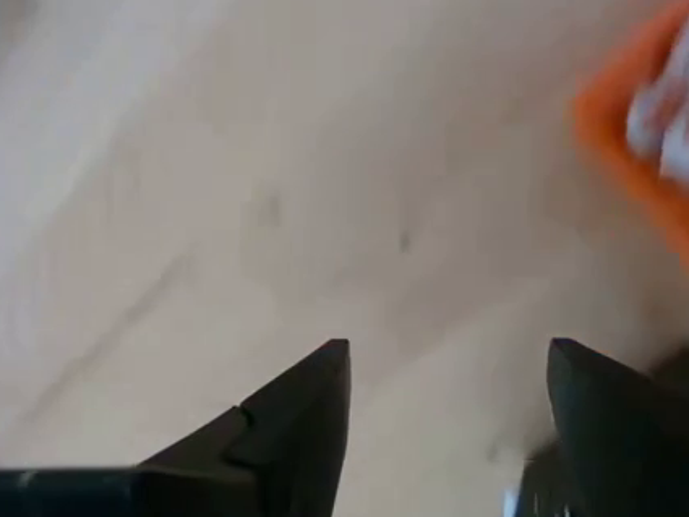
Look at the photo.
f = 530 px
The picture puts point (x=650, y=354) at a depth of 19.1 centimeters.
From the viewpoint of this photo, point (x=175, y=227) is 21.5 centimeters away.
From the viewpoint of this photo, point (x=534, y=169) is 18.0 centimeters away.
